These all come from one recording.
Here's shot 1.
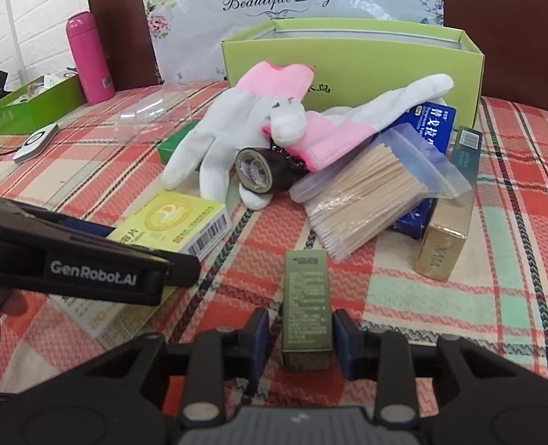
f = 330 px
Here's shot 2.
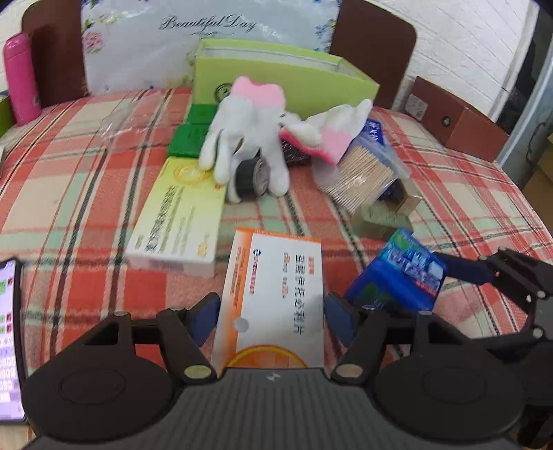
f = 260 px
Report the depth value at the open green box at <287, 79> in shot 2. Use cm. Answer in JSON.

{"value_cm": 30.7}

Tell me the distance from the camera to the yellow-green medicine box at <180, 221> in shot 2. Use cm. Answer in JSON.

{"value_cm": 18.6}

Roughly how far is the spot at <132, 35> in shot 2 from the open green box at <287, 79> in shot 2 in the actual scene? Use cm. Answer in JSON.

{"value_cm": 30.3}

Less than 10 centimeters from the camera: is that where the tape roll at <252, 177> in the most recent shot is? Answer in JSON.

{"value": false}

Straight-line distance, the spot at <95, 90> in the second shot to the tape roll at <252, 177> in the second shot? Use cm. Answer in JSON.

{"value_cm": 42.9}

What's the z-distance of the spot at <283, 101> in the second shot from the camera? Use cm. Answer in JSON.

{"value_cm": 28.5}

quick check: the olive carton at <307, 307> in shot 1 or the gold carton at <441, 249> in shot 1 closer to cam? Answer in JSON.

{"value": "olive carton"}

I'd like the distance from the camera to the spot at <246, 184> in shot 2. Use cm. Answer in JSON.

{"value_cm": 22.2}

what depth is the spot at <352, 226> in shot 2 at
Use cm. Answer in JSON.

{"value_cm": 24.2}

